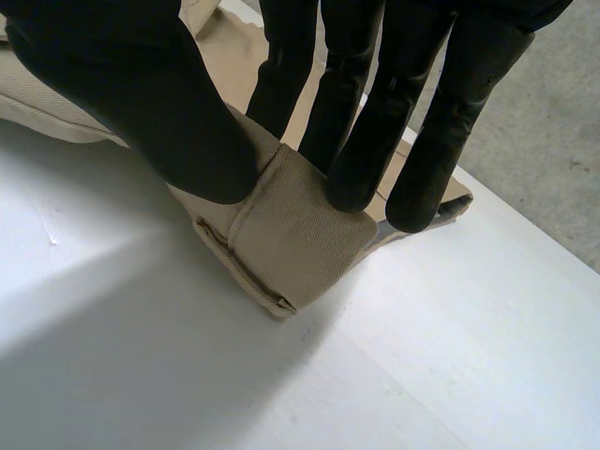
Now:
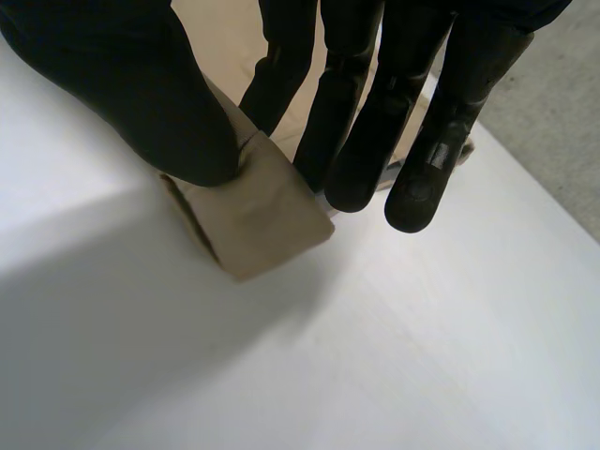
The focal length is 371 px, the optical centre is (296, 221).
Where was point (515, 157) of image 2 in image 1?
[473, 176]
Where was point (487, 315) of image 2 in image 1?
[478, 347]
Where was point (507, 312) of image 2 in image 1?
[497, 340]
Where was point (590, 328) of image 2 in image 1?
[580, 340]
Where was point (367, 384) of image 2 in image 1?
out of view
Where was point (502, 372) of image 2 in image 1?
[505, 411]
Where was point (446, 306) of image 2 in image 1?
[433, 345]
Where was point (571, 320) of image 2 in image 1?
[561, 335]
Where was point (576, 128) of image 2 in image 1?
[524, 142]
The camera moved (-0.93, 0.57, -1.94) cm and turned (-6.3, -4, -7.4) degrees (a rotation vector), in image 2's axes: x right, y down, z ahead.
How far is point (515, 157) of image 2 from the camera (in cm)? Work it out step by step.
Same point in image 1: (473, 176)
Lens distortion: small
Corrected for the turn = (473, 176) rotated by (6.3, 4, 7.4) degrees = (517, 158)
Shift in x = 517 − 515 = 2 px, too small to triangulate
Depth ≈ 62.5 cm
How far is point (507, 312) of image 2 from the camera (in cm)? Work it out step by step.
Same point in image 1: (497, 340)
Lens distortion: small
Corrected for the turn = (497, 340) rotated by (6.3, 4, 7.4) degrees = (510, 327)
Shift in y = 327 − 312 = 15 px
Pixels from centre = 327 − 221 = 106 px
Depth = (focal length × move down − pixels from centre × move ahead) / shift = (371 × 0.57 − 106 × (-1.94)) / 15 = (211.47 − (-205.64)) / 15 = 417.11 / 15 = 27.8 cm
